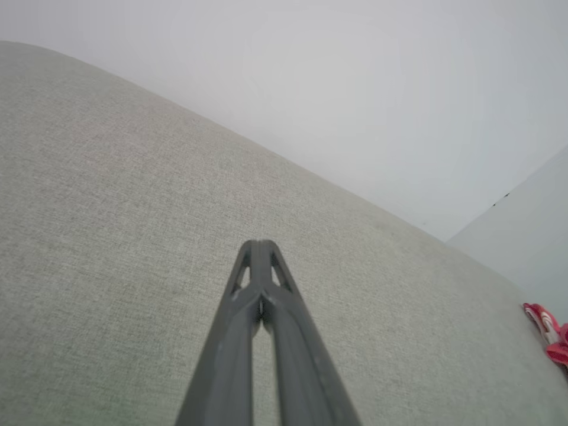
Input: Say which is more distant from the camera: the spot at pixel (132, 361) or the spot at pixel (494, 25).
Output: The spot at pixel (494, 25)
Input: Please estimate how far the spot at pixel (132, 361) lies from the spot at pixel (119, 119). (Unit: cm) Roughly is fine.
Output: 23 centimeters
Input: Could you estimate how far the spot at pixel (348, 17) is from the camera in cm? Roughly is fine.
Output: 46 centimeters
